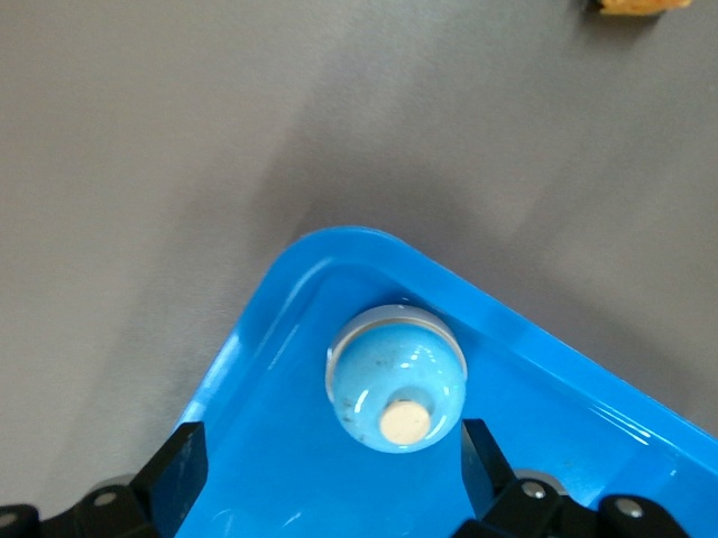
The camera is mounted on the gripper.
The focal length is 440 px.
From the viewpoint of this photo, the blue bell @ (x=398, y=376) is 17 cm away.
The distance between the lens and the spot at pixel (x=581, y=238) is 19 cm.
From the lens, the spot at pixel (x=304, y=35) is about 17 cm away.
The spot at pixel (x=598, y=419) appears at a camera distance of 22 cm.
